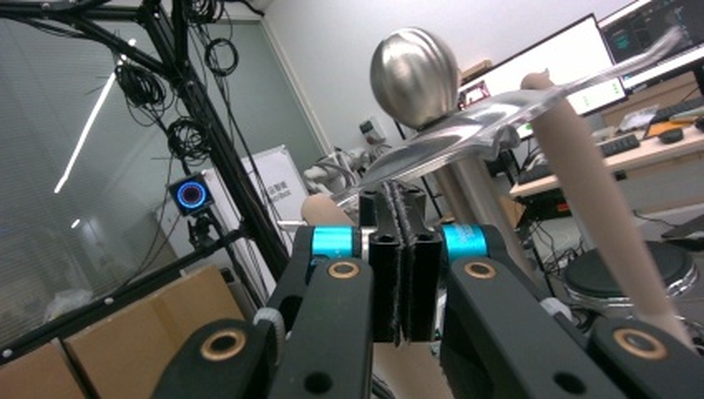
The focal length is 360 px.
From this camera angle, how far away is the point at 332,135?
372.8 centimetres

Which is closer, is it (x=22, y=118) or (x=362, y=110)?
(x=22, y=118)

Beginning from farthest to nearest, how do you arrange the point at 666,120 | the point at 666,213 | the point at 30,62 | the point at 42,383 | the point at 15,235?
the point at 30,62 > the point at 15,235 > the point at 666,213 > the point at 42,383 > the point at 666,120

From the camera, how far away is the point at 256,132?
3385mm

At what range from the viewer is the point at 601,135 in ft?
5.139

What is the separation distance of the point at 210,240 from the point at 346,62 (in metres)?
2.488

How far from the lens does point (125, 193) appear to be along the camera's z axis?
266.0 cm

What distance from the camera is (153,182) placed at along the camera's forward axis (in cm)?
279.8

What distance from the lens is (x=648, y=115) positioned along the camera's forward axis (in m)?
1.477

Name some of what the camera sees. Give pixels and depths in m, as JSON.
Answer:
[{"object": "black frame pole", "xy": [234, 175], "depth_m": 1.513}]

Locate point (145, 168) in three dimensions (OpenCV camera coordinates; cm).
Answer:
(-160.5, -23.2, 278.4)

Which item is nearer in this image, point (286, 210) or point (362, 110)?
point (286, 210)

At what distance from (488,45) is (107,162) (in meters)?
2.935

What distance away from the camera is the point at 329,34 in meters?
3.390

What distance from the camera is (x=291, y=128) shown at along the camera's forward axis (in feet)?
11.974

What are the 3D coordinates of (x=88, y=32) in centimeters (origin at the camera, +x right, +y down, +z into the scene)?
(-97.7, -61.6, 132.7)

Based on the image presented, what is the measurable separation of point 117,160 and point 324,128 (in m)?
1.871

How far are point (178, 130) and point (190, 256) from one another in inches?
19.12
